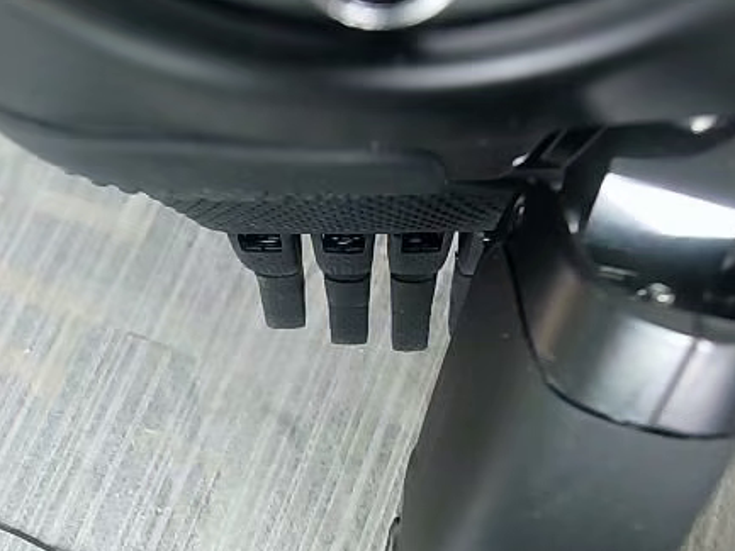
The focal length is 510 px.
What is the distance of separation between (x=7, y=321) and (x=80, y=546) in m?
0.334

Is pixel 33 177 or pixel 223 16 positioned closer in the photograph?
pixel 223 16

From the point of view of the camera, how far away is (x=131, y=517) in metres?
0.618

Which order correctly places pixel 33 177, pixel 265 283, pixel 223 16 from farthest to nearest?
pixel 33 177
pixel 265 283
pixel 223 16

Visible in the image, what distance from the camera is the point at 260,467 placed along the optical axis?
609mm

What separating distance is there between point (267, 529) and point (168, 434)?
176mm

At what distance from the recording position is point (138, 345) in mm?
694

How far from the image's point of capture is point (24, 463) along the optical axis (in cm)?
66.9

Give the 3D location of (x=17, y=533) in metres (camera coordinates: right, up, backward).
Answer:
(-0.441, -0.327, -0.639)

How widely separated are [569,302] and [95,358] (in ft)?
2.499

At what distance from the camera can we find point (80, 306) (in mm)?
731

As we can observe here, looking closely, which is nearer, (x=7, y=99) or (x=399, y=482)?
(x=7, y=99)

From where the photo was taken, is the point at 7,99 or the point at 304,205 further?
the point at 304,205

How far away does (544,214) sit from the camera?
59 mm

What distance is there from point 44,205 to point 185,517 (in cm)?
51.0

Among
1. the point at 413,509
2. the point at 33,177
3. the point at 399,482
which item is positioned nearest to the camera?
the point at 413,509

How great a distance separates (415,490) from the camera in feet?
0.255

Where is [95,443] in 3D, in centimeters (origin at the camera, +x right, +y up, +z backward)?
(-34.9, -21.8, -66.0)

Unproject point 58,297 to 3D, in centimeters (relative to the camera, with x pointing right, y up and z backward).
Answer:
(-43.4, -3.4, -74.2)

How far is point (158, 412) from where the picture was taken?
25.87 inches

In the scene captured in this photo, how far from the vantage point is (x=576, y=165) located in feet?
0.190

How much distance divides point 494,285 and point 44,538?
2.552ft

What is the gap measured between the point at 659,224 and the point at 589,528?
36 millimetres
